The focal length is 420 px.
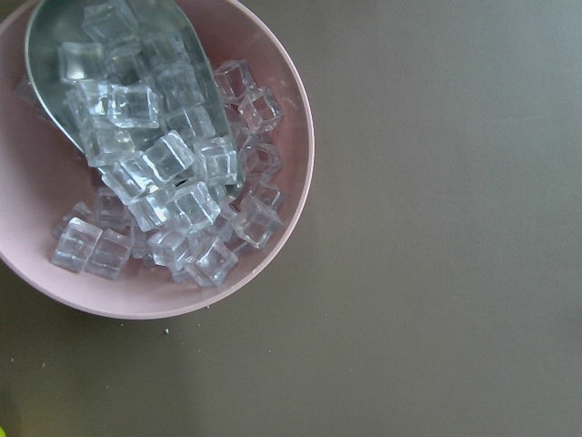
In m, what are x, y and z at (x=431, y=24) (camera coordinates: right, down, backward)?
(0.116, -0.160, -0.349)

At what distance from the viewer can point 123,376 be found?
333 millimetres

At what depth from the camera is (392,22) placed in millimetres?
346

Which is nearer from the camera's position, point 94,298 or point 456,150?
point 94,298

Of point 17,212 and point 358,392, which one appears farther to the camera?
point 358,392

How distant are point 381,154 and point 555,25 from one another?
189 mm

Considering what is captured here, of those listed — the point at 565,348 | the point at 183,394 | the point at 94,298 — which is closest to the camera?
the point at 94,298

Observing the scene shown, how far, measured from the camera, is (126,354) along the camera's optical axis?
13.13 inches

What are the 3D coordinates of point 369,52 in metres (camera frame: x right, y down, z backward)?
(0.064, -0.135, -0.345)

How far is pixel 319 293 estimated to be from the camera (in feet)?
1.13

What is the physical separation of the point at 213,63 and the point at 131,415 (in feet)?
0.91

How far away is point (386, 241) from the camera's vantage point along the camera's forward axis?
13.74 inches

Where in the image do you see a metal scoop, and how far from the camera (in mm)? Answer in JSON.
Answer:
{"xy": [45, 45], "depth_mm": 230}

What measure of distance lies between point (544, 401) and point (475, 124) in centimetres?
24.6

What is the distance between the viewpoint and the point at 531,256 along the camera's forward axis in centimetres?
36.0

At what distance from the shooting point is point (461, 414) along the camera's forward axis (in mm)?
357

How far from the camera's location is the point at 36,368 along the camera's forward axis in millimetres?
328

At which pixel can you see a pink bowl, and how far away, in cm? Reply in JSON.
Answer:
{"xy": [136, 296], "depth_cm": 26.5}

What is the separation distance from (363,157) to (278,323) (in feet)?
0.50
